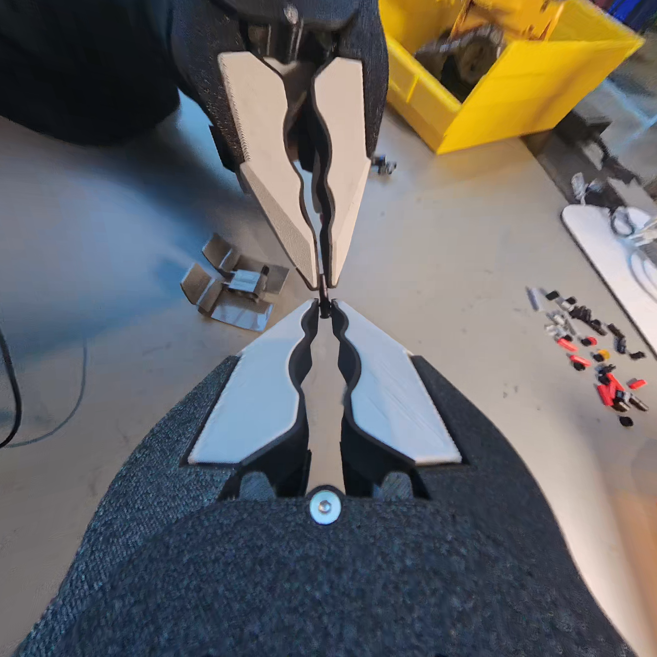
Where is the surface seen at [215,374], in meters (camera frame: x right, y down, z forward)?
(-0.036, 0.015, 0.087)

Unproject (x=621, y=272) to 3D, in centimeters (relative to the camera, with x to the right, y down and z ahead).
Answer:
(31.4, -6.0, 29.6)

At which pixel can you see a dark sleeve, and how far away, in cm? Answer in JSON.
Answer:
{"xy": [81, 67], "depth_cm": 20.9}

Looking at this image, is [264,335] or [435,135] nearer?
[264,335]

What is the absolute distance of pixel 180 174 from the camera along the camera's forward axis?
0.225 meters

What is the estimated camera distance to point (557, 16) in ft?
0.928

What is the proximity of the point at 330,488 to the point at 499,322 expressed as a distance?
0.629ft

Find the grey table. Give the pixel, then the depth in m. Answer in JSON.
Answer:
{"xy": [444, 248], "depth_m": 0.258}

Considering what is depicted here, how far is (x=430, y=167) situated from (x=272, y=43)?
0.237 m

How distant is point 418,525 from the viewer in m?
0.049

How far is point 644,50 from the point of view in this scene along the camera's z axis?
3.357 meters

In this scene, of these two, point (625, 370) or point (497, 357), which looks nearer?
point (497, 357)

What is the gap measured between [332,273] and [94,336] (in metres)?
0.143

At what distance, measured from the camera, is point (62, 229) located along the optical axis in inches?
7.19

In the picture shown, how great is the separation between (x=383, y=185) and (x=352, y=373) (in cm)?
24.1

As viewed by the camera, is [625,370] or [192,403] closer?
[192,403]

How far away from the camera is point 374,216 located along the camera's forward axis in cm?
25.5

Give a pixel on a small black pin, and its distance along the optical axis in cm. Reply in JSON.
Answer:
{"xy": [324, 302], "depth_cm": 14.7}

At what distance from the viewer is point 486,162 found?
13.38 inches

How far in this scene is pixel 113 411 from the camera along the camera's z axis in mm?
146
